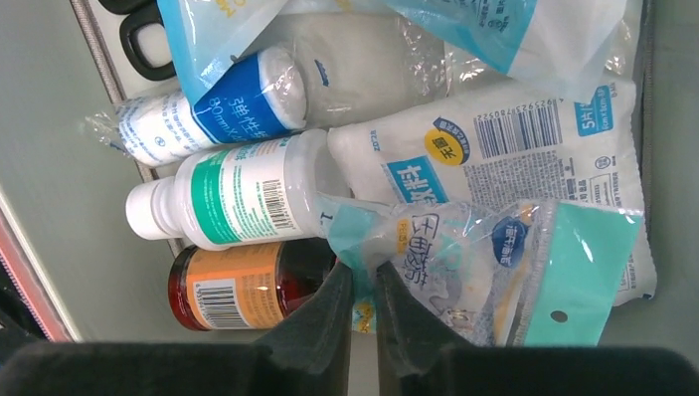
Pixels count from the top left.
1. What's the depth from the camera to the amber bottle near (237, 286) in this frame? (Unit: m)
0.193
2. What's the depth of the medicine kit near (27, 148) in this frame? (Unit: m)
0.182
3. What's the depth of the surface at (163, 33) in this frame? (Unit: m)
0.203
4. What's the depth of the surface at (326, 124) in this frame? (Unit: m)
0.181
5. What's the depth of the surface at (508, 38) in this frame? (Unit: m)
0.121
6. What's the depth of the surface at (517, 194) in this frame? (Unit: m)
0.158
